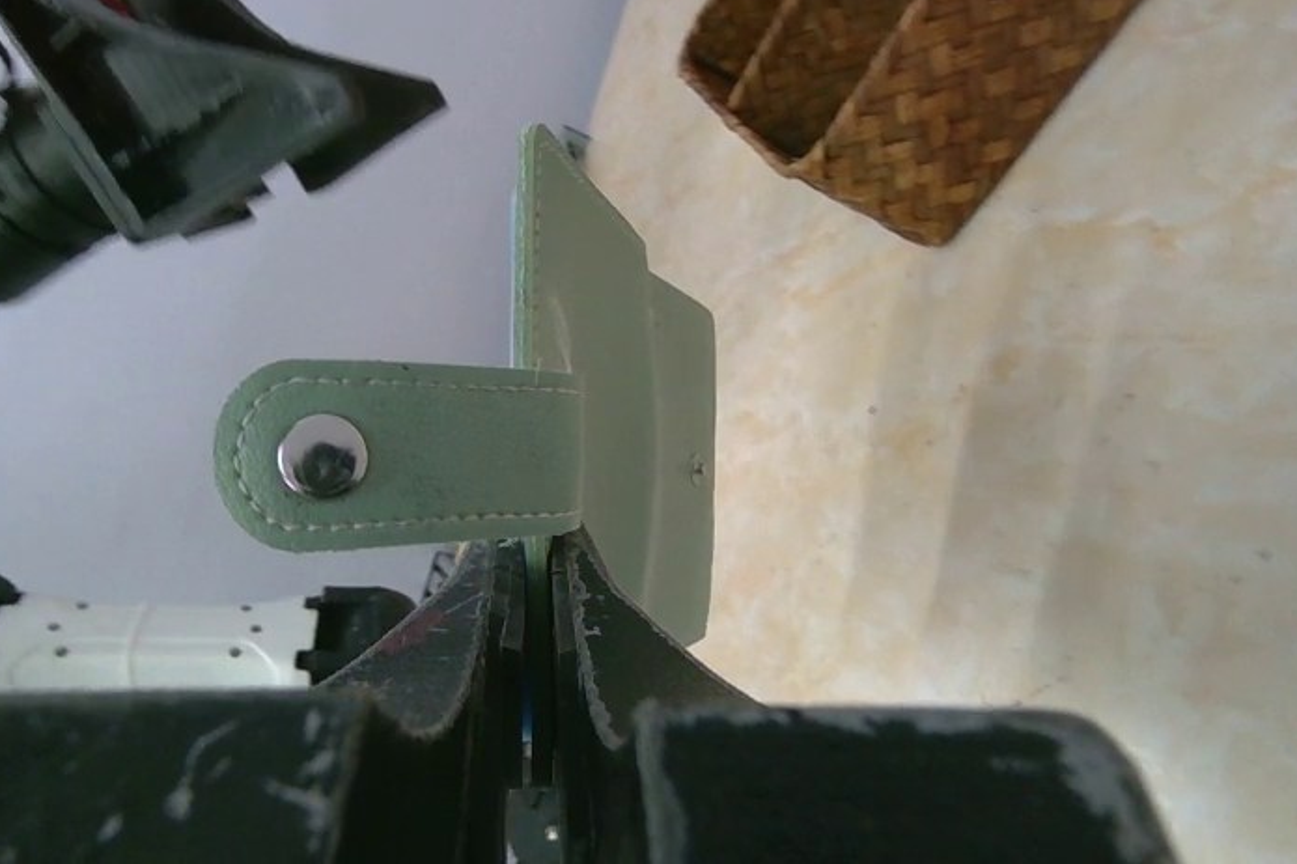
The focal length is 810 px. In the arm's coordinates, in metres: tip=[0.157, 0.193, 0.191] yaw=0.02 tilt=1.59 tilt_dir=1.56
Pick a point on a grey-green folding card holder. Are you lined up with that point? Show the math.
Grey-green folding card holder: at (557, 445)
Going straight down, the gripper lands at: (1161, 716)
Error right in the image ≈ 0.033 m (measured in the arm's xy plane; from this camera angle, the point appears left of the landing spot)
Error up in the image ≈ -0.010 m (measured in the arm's xy plane; from this camera angle, the point appears above the landing spot)
Image right, in the arm's axes = (cos(yaw), sin(yaw)) = (cos(0.02), sin(0.02)) = (1.000, 0.020)
Image up, in the arm's axes = (-sin(yaw), cos(yaw)) = (-0.020, 1.000)
Move = error right × image right + error up × image up = 0.033 × (1.000, 0.020) + (-0.010) × (-0.020, 1.000) = (0.033, -0.009) m
New position = tip + move = (0.157, 0.193) + (0.033, -0.009) = (0.190, 0.184) m
Length of the move = √(0.033² + (-0.009)²) = 0.034 m
Lined up (within 0.02 m)? 0.034 ≥ 0.02, so no
